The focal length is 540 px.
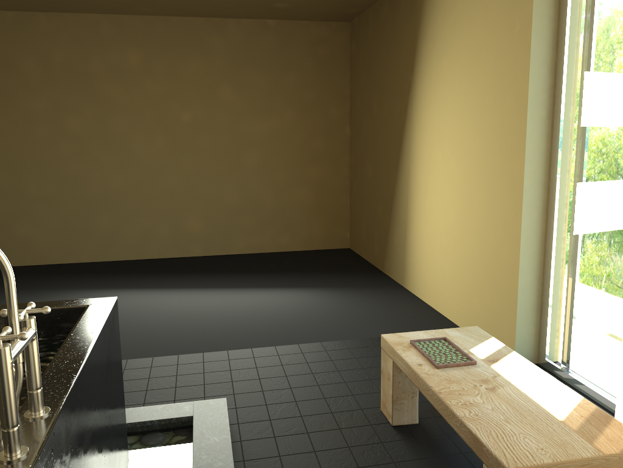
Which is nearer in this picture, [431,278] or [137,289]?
[431,278]

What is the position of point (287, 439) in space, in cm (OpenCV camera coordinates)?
(-11, 97, 246)

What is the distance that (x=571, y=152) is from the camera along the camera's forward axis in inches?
114

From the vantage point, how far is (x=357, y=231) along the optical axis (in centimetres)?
630

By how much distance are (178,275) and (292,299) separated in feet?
4.81

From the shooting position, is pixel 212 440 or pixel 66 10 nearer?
pixel 212 440

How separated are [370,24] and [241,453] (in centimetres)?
450

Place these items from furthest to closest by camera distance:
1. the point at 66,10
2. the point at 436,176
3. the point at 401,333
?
the point at 66,10 → the point at 436,176 → the point at 401,333

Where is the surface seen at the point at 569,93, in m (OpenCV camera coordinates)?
(1.38, -0.71, 2.88)

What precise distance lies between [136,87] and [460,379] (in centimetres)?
496

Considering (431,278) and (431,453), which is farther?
(431,278)

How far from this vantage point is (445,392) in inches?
80.4

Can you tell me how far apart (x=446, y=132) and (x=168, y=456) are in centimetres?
283

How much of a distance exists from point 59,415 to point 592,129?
2662mm

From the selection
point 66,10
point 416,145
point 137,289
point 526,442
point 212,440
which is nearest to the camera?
point 526,442

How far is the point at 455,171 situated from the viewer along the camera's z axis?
3.83 meters

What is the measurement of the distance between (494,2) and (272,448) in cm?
279

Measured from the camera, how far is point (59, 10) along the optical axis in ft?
18.0

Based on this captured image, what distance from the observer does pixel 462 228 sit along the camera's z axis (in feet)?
12.4

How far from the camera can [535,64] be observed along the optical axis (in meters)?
2.94

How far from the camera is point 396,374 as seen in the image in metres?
2.52

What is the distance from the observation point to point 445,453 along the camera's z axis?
234 cm

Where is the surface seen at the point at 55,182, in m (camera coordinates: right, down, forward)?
(-2.78, -0.47, 5.85)
